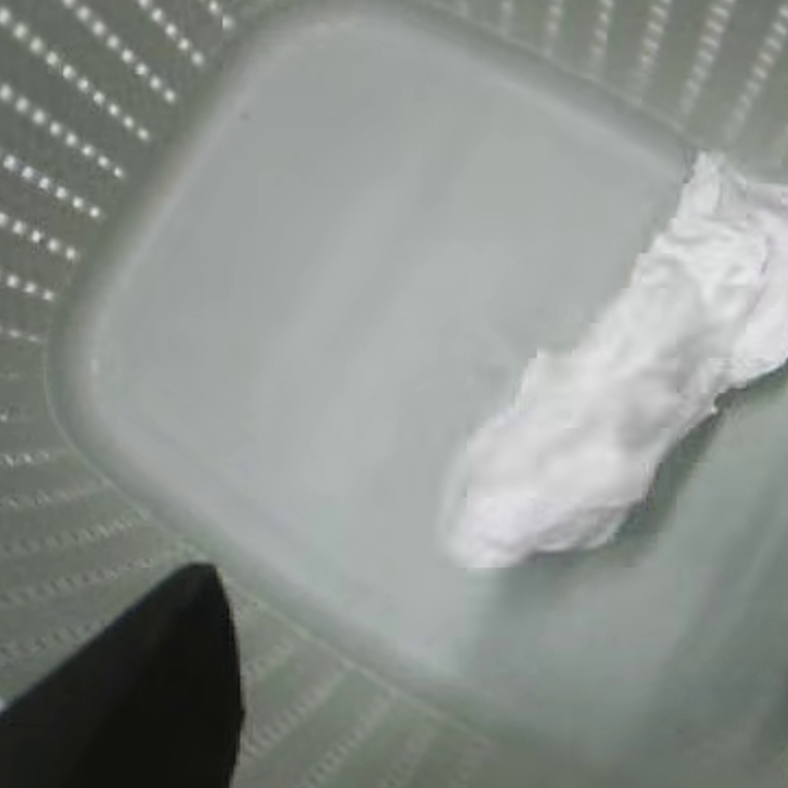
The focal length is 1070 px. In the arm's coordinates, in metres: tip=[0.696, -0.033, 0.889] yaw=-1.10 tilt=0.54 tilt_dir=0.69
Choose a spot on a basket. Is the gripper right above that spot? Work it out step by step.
Basket: pixel (36, 221)
Spot straight below the gripper: (588, 591)
Gap right in the picture ≈ -0.107 m
Gap up in the picture ≈ 0.076 m
Picture right, in the arm's axes = (cos(yaw), sin(yaw)) = (cos(-1.10), sin(-1.10)) = (0.454, -0.891)
Picture up, in the arm's axes = (-sin(yaw), cos(yaw)) = (0.891, 0.454)
Move = gap right · picture right + gap up · picture up = -0.107 · (0.454, -0.891) + 0.076 · (0.891, 0.454) = (0.019, 0.130) m
Goal = tip + move = (0.696, -0.033) + (0.019, 0.130) = (0.715, 0.097) m
Distance to move = √(0.019² + 0.130²) = 0.131 m
Lined up (within 0.02 m)? 0.131 ≥ 0.02, so no
